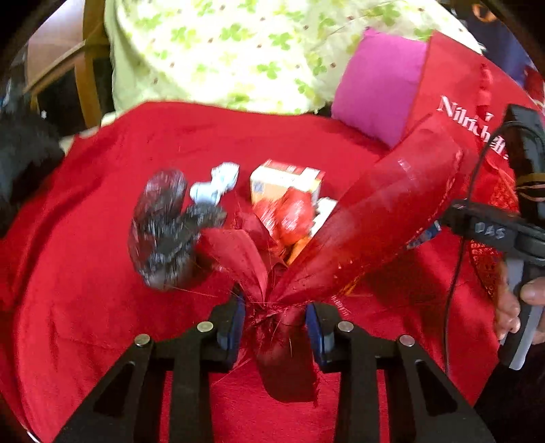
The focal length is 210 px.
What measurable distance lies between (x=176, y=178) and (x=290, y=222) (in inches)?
4.86

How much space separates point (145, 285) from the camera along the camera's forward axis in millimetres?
196

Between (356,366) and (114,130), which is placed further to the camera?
(114,130)

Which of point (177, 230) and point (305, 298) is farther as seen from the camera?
point (177, 230)

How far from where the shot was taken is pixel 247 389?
0.14 m

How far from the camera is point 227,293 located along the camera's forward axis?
0.647ft

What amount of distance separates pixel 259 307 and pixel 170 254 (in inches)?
4.58

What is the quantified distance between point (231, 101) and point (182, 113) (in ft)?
0.79

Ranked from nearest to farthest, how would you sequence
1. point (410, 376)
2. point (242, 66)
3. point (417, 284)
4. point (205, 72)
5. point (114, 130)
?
point (410, 376) → point (417, 284) → point (114, 130) → point (205, 72) → point (242, 66)

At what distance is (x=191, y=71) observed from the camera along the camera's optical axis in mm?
530

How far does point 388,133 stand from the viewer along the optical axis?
1.363ft

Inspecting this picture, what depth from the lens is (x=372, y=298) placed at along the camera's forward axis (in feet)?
0.63

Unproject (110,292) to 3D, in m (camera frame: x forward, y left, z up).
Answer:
(0.183, 0.189, -0.069)

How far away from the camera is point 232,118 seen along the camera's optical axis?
50.1 centimetres

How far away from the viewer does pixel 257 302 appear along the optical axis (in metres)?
0.10

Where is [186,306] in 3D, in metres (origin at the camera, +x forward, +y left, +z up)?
(0.185, 0.084, -0.071)

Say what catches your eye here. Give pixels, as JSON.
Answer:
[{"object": "red bag", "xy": [477, 112]}]

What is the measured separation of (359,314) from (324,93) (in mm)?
826
